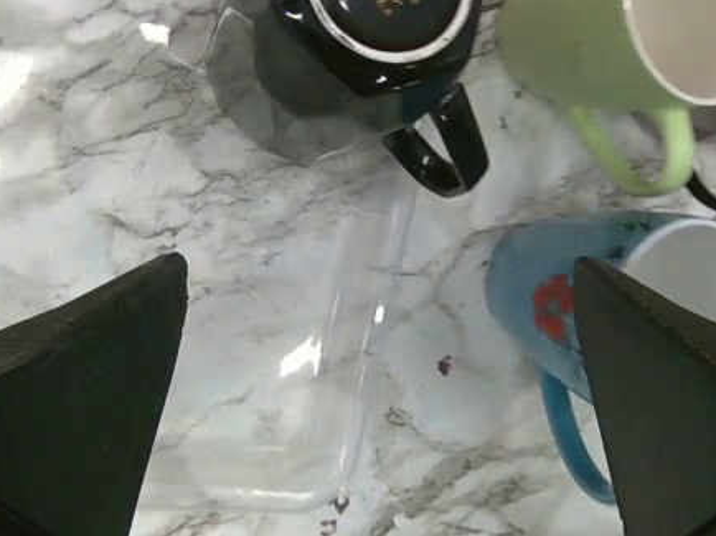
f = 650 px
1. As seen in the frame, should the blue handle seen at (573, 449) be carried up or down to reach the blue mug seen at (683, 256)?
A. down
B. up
B
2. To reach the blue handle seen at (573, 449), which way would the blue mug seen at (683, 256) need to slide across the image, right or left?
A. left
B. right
A
